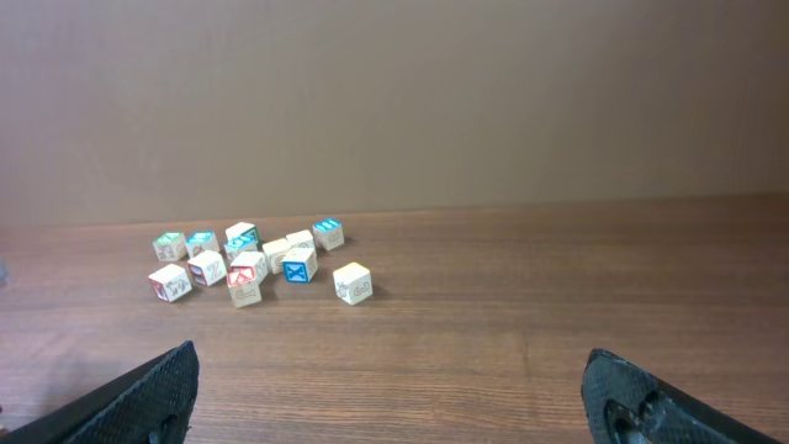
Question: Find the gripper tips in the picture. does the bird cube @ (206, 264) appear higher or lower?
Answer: The bird cube @ (206, 264) is higher in the picture.

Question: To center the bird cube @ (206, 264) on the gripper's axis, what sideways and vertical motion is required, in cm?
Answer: Go 22.1 centimetres to the left and 17.3 centimetres down.

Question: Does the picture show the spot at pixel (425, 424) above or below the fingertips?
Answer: The spot at pixel (425, 424) appears below the fingertips in the picture.

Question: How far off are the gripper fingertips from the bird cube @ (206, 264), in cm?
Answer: Around 43.7 centimetres, I'd say.

